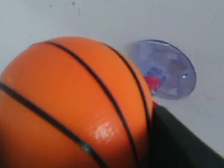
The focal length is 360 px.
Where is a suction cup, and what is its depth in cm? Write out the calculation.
Position in the image: (164, 68)
Edge pixels: (148, 39), (183, 98)
Span in pixels = √((183 - 148)² + (98 - 39)²) = 69 px
Actual span ≈ 4.3 cm
Distance from the camera = focal length × actual span / span in pixels = 360 × 4.3 / 69 = 22.4 cm
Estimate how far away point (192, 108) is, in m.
0.22
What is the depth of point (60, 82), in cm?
10.1
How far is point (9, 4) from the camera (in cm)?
28.0
